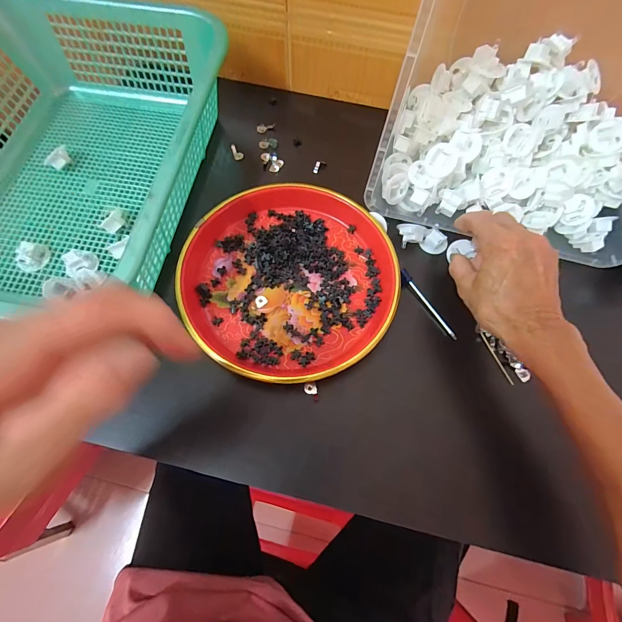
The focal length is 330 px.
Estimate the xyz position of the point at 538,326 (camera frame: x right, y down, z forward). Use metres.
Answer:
(0.175, 0.012, 0.252)

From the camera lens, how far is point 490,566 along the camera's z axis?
0.923m

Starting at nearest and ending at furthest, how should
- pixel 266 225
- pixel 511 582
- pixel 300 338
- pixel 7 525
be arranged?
pixel 300 338
pixel 266 225
pixel 7 525
pixel 511 582

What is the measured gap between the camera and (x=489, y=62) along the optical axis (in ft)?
1.109

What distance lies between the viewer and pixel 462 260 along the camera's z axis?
1.080 ft

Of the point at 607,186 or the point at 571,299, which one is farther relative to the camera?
the point at 571,299

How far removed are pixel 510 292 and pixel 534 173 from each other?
0.178m

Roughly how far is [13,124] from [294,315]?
0.428m

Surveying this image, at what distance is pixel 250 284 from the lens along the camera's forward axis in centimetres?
34.7

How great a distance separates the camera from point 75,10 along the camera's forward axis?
381 mm

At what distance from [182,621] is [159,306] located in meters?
0.377

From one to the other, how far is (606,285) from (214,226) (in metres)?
0.474

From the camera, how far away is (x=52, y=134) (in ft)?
1.415

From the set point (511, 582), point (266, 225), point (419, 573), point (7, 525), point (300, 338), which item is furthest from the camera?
point (511, 582)

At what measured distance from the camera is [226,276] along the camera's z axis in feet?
1.154

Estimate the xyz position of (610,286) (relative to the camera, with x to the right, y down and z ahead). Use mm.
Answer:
(363, -30, 397)

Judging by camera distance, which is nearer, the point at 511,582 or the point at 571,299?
the point at 571,299

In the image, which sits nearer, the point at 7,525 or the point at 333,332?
the point at 333,332

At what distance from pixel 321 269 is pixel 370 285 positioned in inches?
2.17

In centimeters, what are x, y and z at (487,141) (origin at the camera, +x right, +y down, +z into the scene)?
(19.0, -18.3, 35.3)

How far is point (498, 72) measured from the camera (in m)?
0.344

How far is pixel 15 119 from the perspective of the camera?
40.6 centimetres

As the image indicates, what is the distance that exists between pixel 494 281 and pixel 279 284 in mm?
202
